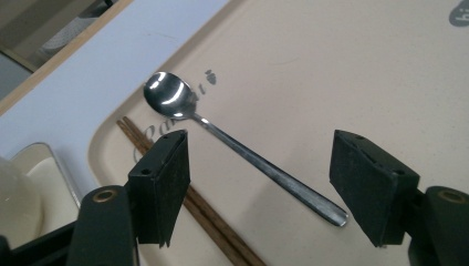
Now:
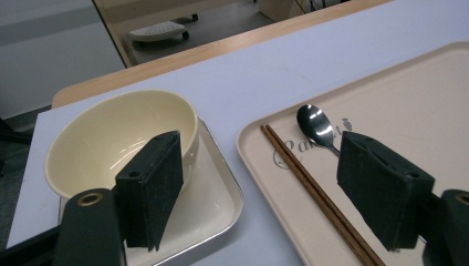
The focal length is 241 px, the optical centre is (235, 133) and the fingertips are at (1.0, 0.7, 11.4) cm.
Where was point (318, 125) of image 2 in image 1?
[164, 93]
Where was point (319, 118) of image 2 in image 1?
[162, 83]
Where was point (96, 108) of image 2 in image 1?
out of view
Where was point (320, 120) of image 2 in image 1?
[164, 86]
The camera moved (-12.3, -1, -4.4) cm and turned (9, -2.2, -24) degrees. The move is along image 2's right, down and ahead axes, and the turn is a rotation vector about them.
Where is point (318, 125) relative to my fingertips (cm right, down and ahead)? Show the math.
In image 1: (164, 93)
Lens distortion: small
With the camera's turn undone = (164, 93) rotated by (-9, 2.2, 24) degrees = (189, 108)
Disparity in x = 189 - 318 = -129 px
Pixels from centre = 189 - 235 = -46 px
Depth = (focal length * move right - pixels from centre * move ahead) / disparity = (241 * (-12.3) - (-46) * (-4.4)) / (-129) = (-2964.3 - 202.4) / (-129) = -3166.7 / (-129) = 24.5 cm
Right of the camera = (x - centre x) * depth / focal length = (318 - 235) * 24.5 / 241 = 8.4 cm
Down from the camera = (y - centre y) * depth / focal length = (125 - 133) * 24.5 / 241 = -0.8 cm
Offset = (right, down, depth) - fingertips = (8.4, -0.8, 24.5) - (1.0, 0.7, 11.4) = (7.4, -1.5, 13.1) cm
Between the fingers? no
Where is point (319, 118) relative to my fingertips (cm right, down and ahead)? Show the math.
In image 1: (162, 83)
Lens distortion: small
With the camera's turn undone = (162, 83) rotated by (-9, 2.2, 24) degrees = (192, 98)
Disparity in x = 192 - 319 = -127 px
Pixels from centre = 192 - 235 = -43 px
Depth = (focal length * move right - pixels from centre * move ahead) / disparity = (241 * (-12.3) - (-43) * (-4.4)) / (-127) = (-2964.3 - 189.2) / (-127) = -3153.5 / (-127) = 24.8 cm
Right of the camera = (x - centre x) * depth / focal length = (319 - 235) * 24.8 / 241 = 8.6 cm
Down from the camera = (y - centre y) * depth / focal length = (118 - 133) * 24.8 / 241 = -1.5 cm
Offset = (right, down, depth) - fingertips = (8.6, -1.5, 24.8) - (1.0, 0.7, 11.4) = (7.6, -2.2, 13.4) cm
Between the fingers? no
